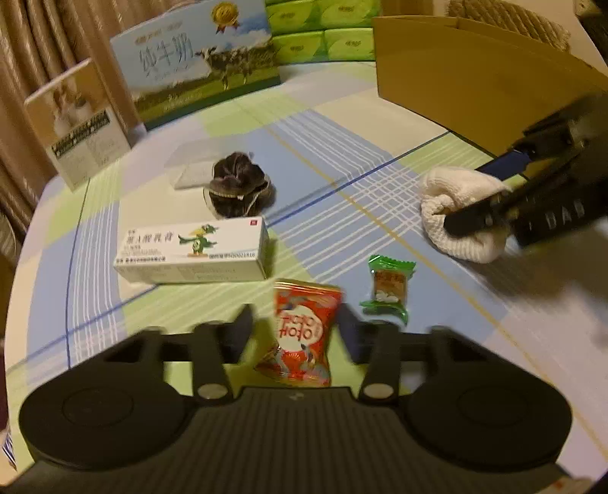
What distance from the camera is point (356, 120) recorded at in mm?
333

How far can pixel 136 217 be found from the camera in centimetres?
27.3

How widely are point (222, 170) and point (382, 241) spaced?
0.151 metres

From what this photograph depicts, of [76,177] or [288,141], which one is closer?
[288,141]

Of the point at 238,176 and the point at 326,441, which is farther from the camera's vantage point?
the point at 238,176

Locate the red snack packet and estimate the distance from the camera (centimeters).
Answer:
(304,334), 14.5 centimeters

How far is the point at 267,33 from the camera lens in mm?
396

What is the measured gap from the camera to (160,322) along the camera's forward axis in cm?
18.5

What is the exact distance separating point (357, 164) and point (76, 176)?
0.428 metres

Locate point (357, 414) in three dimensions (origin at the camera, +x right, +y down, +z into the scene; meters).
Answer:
(0.013, 0.038, 0.054)

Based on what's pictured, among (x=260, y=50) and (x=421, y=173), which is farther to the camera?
(x=260, y=50)

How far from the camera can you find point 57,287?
0.224m

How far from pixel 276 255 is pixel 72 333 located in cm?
20.0

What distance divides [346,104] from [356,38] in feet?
0.872

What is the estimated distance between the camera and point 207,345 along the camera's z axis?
0.275 ft

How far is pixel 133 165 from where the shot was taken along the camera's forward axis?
364 mm

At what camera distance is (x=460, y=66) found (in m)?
0.219

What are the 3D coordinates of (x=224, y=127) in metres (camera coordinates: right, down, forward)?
(-0.104, -0.166, 0.379)
